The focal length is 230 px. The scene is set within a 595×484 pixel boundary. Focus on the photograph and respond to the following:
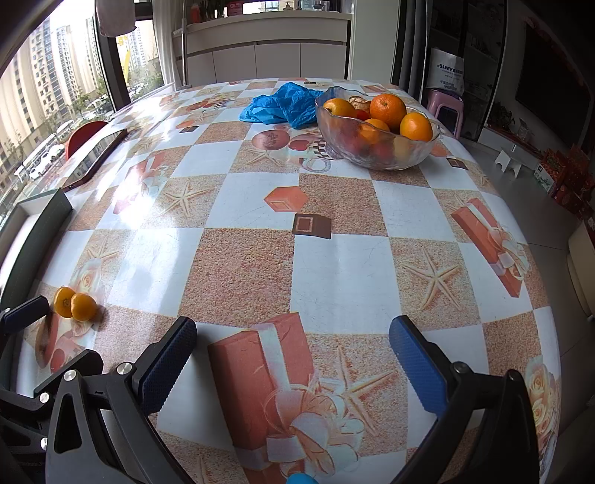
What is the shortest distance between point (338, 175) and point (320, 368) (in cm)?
15.4

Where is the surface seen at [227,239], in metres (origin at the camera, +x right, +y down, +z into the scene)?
(-0.043, -0.010, 0.147)

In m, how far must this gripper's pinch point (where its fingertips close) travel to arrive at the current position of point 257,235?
0.058

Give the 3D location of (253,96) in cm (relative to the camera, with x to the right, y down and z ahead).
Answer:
(-7.1, -29.2, 34.6)

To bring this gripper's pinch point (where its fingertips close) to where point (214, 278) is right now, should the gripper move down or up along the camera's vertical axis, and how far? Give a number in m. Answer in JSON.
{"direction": "up", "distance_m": 0.022}

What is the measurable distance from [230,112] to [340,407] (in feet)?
1.231

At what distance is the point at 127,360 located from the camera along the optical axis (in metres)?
0.097

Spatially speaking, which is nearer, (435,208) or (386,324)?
(386,324)

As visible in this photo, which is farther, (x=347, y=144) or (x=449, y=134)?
(x=449, y=134)

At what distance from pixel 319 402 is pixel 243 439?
0.041m

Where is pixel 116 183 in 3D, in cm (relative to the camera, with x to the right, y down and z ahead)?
(-20.5, -8.3, 20.1)

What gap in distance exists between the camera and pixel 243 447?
0.077 meters

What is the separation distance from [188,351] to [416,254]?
5.86 inches

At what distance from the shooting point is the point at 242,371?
0.100 metres

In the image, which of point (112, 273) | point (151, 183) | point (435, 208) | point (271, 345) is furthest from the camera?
point (151, 183)

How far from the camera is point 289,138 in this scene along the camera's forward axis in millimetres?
229

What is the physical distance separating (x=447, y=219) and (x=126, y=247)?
0.857 feet

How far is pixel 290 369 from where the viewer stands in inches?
3.97

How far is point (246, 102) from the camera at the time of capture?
32.2 cm

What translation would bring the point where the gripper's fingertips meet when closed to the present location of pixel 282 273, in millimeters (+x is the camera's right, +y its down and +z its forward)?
(-7, -25, 3)

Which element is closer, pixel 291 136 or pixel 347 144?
pixel 347 144

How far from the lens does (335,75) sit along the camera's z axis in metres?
1.121

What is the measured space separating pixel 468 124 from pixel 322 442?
2375mm

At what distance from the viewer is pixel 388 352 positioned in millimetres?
104

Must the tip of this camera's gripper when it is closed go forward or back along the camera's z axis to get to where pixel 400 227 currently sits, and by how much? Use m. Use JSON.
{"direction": "forward", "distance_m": 0.023}

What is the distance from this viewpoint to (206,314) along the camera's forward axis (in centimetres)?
11.7

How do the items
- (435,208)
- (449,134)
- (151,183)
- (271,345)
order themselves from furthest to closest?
1. (449,134)
2. (151,183)
3. (435,208)
4. (271,345)
